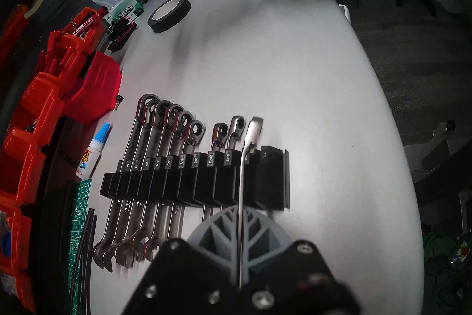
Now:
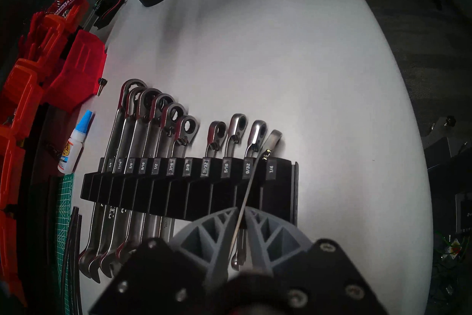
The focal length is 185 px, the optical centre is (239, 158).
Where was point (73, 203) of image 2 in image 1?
[89, 206]
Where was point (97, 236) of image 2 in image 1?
[113, 229]
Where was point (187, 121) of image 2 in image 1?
[195, 125]
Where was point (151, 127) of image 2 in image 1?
[164, 132]
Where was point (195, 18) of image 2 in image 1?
[200, 41]
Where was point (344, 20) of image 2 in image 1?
[326, 33]
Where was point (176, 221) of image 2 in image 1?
[186, 208]
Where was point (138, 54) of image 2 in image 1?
[152, 74]
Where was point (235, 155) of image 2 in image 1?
[235, 148]
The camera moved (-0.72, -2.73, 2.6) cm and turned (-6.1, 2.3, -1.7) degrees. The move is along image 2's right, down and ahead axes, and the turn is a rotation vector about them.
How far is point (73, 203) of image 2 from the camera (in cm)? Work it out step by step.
Match in image 1: (89, 206)
Lens distortion: too large to triangulate
Depth: about 24.8 cm
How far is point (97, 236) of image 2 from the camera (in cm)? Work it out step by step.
Match in image 1: (113, 229)
Lens distortion: too large to triangulate
Depth: about 18.0 cm
